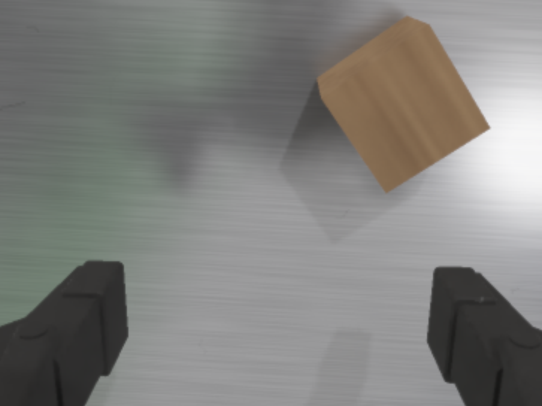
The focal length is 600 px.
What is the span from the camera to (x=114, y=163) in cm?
17.4

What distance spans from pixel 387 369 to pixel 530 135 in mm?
86

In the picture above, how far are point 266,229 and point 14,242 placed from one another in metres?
0.078

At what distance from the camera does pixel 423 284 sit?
0.606 feet

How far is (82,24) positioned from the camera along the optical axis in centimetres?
16.0

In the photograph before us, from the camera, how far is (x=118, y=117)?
16.9 centimetres

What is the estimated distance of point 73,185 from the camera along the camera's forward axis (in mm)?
177

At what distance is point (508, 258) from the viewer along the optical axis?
181 mm

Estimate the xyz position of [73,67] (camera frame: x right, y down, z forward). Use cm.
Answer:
(-5.4, -3.7, 16.5)

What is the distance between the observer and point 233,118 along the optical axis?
16.8cm

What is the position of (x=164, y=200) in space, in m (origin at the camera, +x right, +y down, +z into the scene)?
(-0.031, -0.001, 0.178)

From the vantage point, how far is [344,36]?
0.522 feet

